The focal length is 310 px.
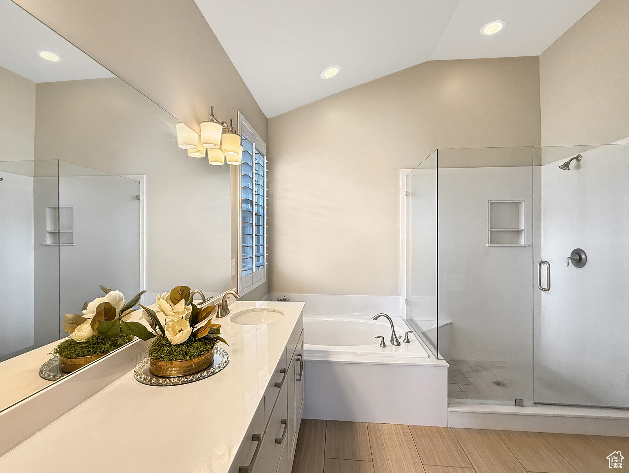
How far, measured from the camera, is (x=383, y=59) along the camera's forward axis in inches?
106

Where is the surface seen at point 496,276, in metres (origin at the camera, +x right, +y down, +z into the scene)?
(1.29, 0.28, 2.20)

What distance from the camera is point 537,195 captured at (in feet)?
7.10

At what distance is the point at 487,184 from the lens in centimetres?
219

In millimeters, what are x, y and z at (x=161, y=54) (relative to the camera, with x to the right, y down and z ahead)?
(-649, -770, 1315)

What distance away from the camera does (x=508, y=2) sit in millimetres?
2230

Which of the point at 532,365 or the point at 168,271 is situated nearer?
the point at 168,271

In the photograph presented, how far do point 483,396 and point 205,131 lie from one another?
2.45 meters

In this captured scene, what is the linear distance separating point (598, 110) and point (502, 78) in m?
0.90

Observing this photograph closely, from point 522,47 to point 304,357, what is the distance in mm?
3239

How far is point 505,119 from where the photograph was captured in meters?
2.92

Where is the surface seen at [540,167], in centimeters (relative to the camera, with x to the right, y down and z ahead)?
(157, -48, 216)

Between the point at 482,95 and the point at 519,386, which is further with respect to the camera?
the point at 482,95

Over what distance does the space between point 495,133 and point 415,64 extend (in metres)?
1.00

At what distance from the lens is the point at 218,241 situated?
72.5 inches

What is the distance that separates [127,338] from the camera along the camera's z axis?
40.9 inches

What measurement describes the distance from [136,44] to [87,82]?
373 mm

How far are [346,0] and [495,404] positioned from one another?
2.75 meters

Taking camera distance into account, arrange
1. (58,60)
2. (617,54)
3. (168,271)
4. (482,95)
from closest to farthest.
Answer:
(58,60) < (168,271) < (617,54) < (482,95)

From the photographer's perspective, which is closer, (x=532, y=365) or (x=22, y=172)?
(x=22, y=172)

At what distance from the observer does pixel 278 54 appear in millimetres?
2139

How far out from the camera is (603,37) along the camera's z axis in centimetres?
225

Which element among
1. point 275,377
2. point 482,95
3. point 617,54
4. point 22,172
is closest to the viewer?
point 22,172
